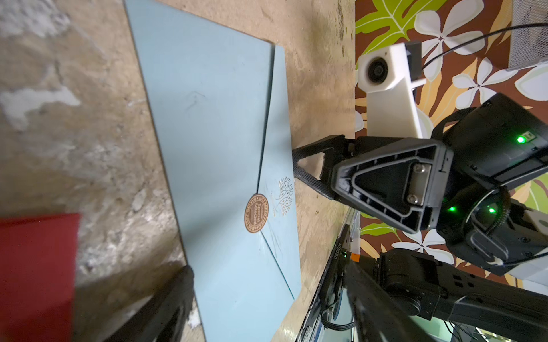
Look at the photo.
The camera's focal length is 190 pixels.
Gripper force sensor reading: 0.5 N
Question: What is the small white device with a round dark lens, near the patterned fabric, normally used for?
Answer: Capturing images or video

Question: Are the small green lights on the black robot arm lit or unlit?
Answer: Lit

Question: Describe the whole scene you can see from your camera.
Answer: A pale blue, envelope-like item with a round brown seal lies on a worn, brownish surface, with part of a flat red object to one side. A black robot arm with green lights reaches in from the right, near a small white camera. Behind it is fabric with a floral pattern, and blurry dark gripper parts show along the bottom edge.

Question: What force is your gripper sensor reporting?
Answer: 0.5 N

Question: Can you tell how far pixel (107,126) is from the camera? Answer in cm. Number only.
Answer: 6.7

